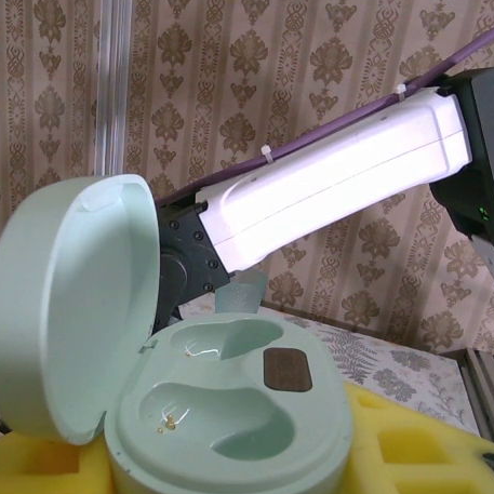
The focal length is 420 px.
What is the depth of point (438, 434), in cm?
6.6
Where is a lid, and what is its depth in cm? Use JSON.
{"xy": [71, 290], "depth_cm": 6.9}
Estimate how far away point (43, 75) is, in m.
0.67
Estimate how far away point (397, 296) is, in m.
0.74
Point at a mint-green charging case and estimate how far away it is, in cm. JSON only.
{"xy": [219, 411], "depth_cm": 6.8}
